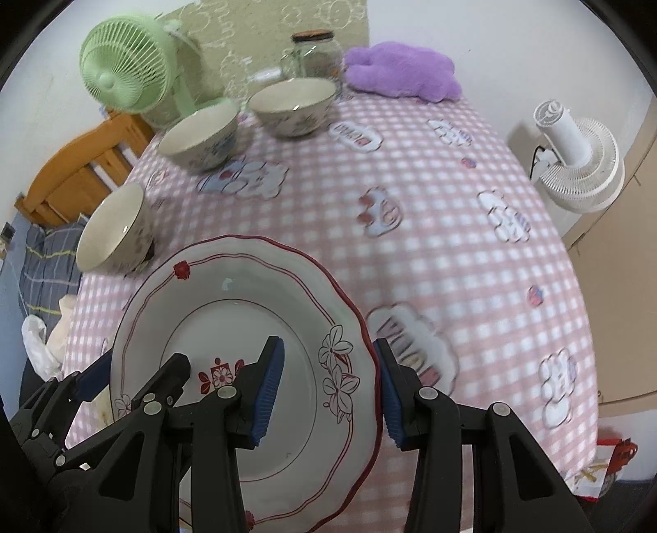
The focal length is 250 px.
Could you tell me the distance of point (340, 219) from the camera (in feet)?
0.840

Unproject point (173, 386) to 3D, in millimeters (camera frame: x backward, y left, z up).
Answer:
(-108, 81, -56)

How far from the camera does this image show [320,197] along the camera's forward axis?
272 mm

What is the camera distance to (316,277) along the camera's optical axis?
0.399 ft

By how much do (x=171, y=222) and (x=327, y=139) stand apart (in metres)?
0.245

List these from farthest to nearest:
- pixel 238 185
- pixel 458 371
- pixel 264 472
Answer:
pixel 238 185 > pixel 458 371 > pixel 264 472

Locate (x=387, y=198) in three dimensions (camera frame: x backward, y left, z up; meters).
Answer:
(-0.264, -0.067, 0.091)

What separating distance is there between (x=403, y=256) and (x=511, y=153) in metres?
0.308

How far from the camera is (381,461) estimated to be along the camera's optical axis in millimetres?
159

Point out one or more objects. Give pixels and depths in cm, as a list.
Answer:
- worktop (431, 197): 26.0 cm

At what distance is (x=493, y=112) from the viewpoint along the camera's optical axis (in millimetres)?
444

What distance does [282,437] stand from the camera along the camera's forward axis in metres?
0.117

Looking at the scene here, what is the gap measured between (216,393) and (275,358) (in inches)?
1.36

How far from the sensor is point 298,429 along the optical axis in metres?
0.116

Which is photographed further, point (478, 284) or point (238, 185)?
point (238, 185)

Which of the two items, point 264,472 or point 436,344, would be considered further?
point 436,344

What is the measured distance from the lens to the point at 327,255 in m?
0.240

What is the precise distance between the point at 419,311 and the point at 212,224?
24.3 centimetres
